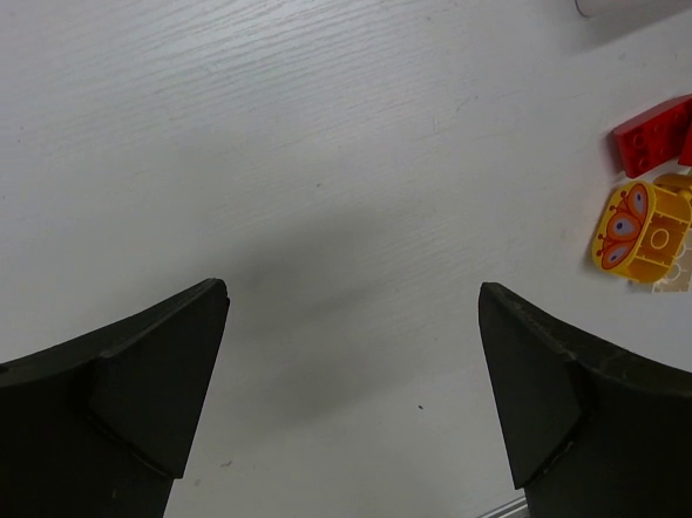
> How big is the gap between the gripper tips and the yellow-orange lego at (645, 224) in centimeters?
Approx. 22.3 cm.
